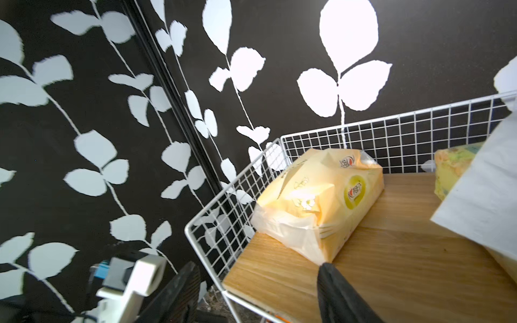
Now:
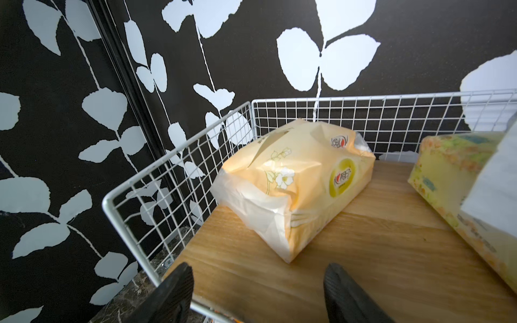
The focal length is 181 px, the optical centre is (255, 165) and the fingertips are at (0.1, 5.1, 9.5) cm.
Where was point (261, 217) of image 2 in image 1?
[296, 236]
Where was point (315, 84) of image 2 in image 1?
[338, 109]
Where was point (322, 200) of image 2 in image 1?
[342, 213]
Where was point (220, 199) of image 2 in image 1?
[260, 228]
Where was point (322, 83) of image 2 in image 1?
[345, 107]
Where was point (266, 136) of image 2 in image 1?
[288, 170]
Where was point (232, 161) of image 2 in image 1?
[265, 196]
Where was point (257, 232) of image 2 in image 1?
[295, 249]
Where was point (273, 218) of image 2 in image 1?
[305, 234]
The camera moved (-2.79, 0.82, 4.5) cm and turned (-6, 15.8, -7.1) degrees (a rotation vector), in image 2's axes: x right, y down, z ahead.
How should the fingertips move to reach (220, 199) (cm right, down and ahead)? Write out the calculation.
Match in image 1: (260, 228)
Lens distortion: small
Without the rotation = (260, 228) rotated by (6, -15.8, 7.1) degrees = (203, 206)
Shift in x = 203 - 220 = -17 px
Pixels from centre = 203 - 255 = -52 px
Depth = (focal length × move right - pixels from centre × move ahead) / shift = (181 × (-2.79) - (-52) × 4.5) / (-17) = (-504.99 - (-234)) / (-17) = -270.99 / (-17) = 15.9 cm
Right of the camera ≈ -3.1 cm
Down from the camera ≈ 2.7 cm
Offset = (right, down, depth) - fingertips = (-3.1, 2.7, 15.9) - (0.1, 5.1, 9.5) = (-3.2, -2.4, 6.4) cm
Between the fingers? no
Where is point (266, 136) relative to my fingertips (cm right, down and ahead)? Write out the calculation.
Match in image 1: (288, 170)
Lens distortion: small
Without the rotation = (288, 170) rotated by (6, -15.8, 7.1) degrees = (238, 152)
Shift in x = 238 - 266 = -28 px
Pixels from centre = 238 - 255 = -17 px
Depth = (focal length × move right - pixels from centre × move ahead) / shift = (181 × (-2.79) - (-17) × 4.5) / (-28) = (-504.99 - (-76.5)) / (-28) = -428.49 / (-28) = 15.3 cm
Right of the camera ≈ 0.9 cm
Down from the camera ≈ -2.3 cm
Offset = (right, down, depth) - fingertips = (0.9, -2.3, 15.3) - (0.1, 5.1, 9.5) = (0.8, -7.4, 5.8) cm
Between the fingers? no
